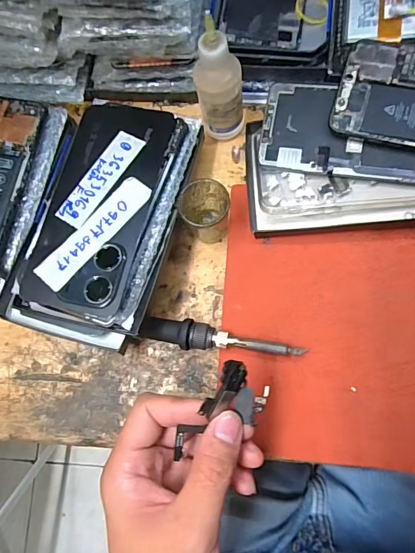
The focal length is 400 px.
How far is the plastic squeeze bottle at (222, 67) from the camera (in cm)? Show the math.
Edges: (208, 10), (216, 140)
Physical size ≈ 9.6 cm
Size in the image = sqrt((216 - 208)^2 + (140 - 10)^2) = 130 px
Distance from the camera = focal length * physical size / size in the image = 400 * 9.6 / 130 = 29.5 cm
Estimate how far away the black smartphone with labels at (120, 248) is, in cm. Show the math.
Edges: (140, 109), (61, 312)
Physical size ≈ 15.6 cm
Size in the image = sqrt((140 - 61)^2 + (312 - 109)^2) = 218 px
Distance from the camera = focal length * physical size / size in the image = 400 * 15.6 / 218 = 28.6 cm
